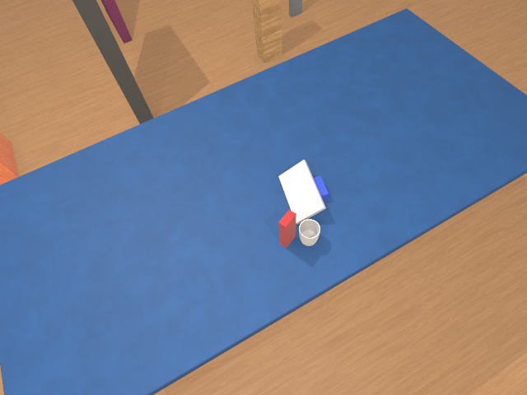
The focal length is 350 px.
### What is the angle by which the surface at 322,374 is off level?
0 degrees

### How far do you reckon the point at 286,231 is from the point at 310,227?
0.105 meters

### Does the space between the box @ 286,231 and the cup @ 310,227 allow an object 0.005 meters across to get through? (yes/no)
yes

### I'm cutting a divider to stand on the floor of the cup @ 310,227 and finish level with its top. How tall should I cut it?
0.047 meters

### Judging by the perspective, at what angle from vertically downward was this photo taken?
30 degrees

